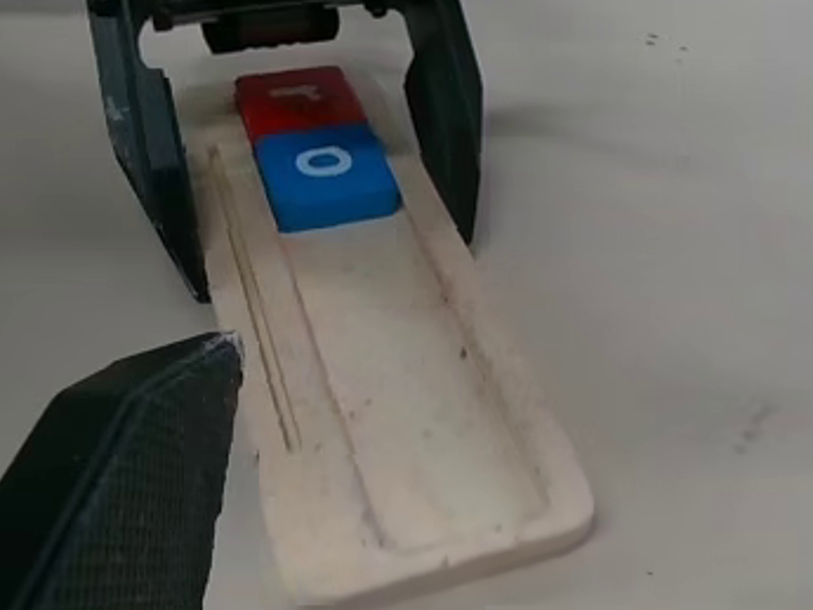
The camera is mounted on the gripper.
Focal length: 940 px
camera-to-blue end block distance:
22.9 centimetres
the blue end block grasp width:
3.0 centimetres
